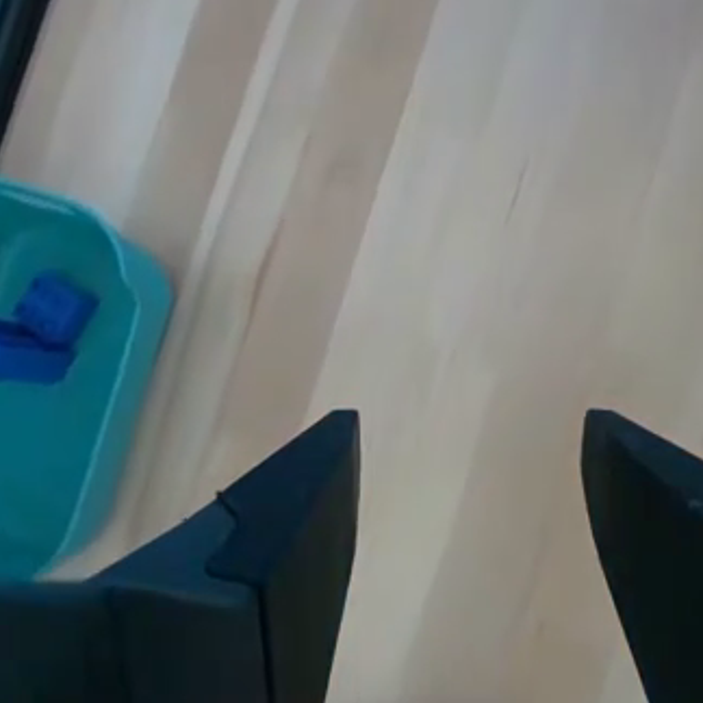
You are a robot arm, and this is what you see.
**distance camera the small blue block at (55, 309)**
38.8 centimetres

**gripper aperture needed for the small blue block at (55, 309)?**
3.6 centimetres

